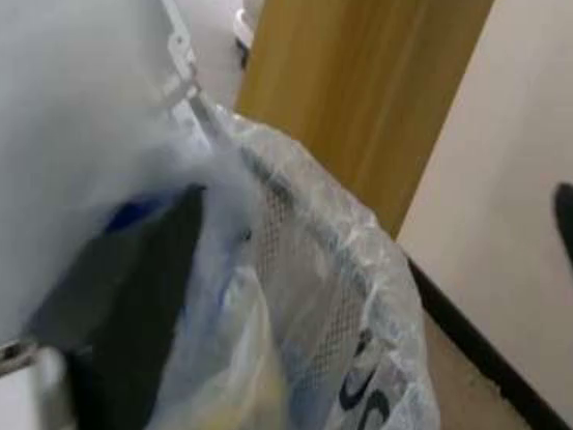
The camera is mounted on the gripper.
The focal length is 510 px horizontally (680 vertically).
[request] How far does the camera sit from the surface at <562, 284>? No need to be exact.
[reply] 0.84 meters
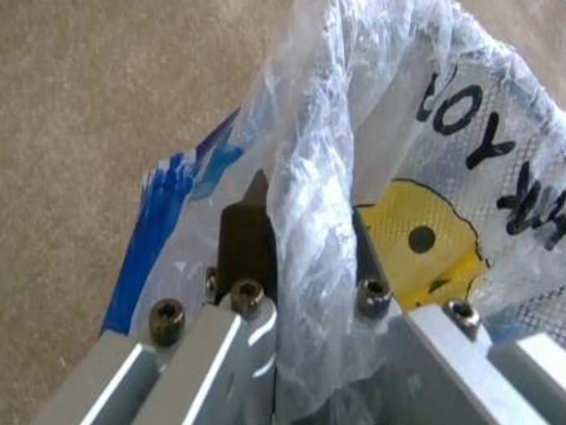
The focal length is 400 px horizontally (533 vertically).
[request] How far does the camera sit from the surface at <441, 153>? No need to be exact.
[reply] 0.22 meters
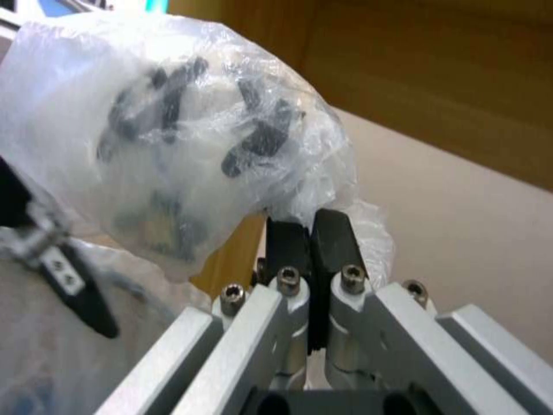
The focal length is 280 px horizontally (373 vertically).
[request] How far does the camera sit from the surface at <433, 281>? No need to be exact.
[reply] 0.77 meters
